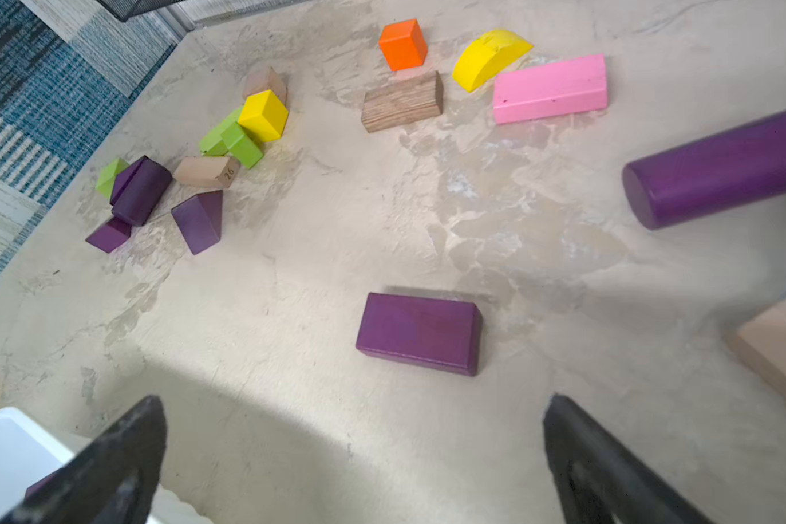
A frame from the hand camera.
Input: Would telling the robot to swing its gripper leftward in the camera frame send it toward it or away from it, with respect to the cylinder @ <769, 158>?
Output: away from it
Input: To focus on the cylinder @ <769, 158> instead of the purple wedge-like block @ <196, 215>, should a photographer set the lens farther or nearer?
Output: nearer
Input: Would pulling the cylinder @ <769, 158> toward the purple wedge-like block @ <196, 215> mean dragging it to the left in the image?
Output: yes
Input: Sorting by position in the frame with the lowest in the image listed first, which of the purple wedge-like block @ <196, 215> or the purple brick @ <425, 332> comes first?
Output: the purple brick
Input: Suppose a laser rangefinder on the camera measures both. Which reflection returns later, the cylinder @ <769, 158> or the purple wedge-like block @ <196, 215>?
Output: the purple wedge-like block
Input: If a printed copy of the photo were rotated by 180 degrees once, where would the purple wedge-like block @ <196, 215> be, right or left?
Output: right
